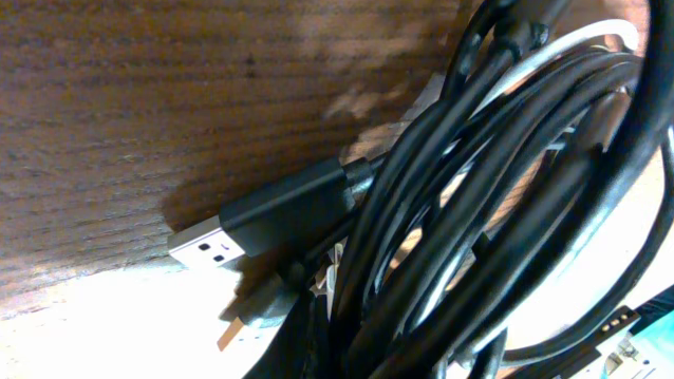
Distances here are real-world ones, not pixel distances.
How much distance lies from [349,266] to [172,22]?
57mm

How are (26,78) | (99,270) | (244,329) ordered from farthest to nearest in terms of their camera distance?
(244,329) → (99,270) → (26,78)

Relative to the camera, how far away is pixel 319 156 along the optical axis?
0.080 meters

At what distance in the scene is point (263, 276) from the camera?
0.094m

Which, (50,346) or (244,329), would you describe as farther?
(244,329)

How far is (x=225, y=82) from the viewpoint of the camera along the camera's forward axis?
6.1 cm

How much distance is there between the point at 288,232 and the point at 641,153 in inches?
2.63

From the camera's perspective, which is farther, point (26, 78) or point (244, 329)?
point (244, 329)

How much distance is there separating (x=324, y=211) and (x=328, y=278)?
0.071 ft

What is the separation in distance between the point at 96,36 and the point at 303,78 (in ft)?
0.109

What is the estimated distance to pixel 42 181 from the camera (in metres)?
0.056

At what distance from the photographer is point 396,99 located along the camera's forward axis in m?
0.081

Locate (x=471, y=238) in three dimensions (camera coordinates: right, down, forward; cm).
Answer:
(2.4, 0.9, 6.1)

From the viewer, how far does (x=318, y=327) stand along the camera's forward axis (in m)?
0.074

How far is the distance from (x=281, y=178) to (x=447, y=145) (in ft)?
0.119

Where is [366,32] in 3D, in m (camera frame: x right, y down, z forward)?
(0.006, -0.031, 0.067)

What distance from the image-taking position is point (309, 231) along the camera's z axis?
0.275 feet

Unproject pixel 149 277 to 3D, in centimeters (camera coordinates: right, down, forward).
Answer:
(-4.2, 2.0, 7.7)

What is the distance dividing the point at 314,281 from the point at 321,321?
0.050 ft

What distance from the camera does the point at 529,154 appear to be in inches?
2.44

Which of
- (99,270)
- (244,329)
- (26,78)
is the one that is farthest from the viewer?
(244,329)

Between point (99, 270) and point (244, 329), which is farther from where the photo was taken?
point (244, 329)

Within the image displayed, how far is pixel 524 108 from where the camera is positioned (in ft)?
0.206
